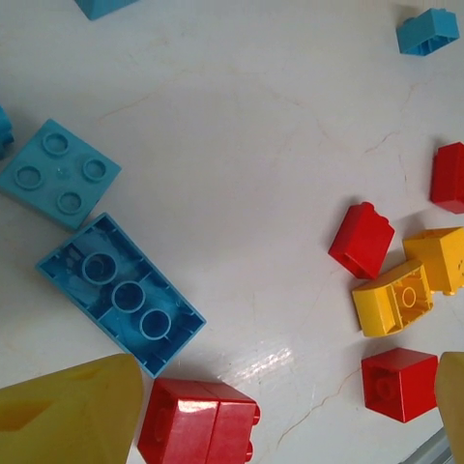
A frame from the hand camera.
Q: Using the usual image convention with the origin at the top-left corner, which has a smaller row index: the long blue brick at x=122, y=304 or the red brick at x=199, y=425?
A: The long blue brick
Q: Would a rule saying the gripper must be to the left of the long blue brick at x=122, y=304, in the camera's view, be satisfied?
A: No
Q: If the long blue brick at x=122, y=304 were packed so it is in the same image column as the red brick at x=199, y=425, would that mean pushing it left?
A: No
